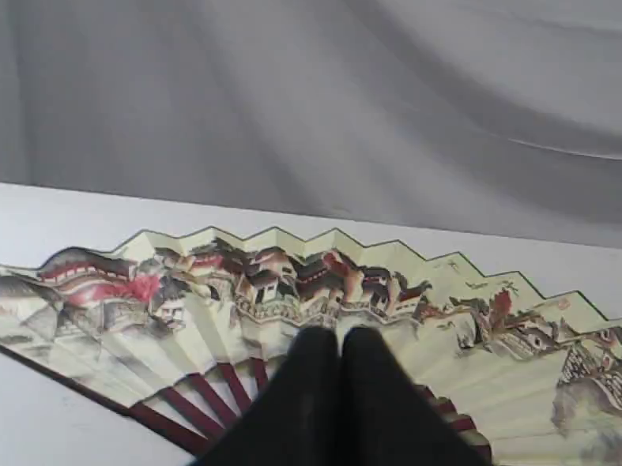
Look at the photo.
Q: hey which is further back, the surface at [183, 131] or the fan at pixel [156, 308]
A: surface at [183, 131]
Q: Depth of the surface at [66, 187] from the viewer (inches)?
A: 60.0
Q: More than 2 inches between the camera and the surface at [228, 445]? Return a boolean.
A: True
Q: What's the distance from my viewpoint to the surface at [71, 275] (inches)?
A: 22.3
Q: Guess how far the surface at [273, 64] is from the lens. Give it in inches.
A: 54.6
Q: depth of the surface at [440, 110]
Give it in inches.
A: 55.0
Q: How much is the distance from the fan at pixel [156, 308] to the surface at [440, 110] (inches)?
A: 39.0
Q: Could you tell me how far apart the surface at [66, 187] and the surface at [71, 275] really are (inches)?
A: 40.2
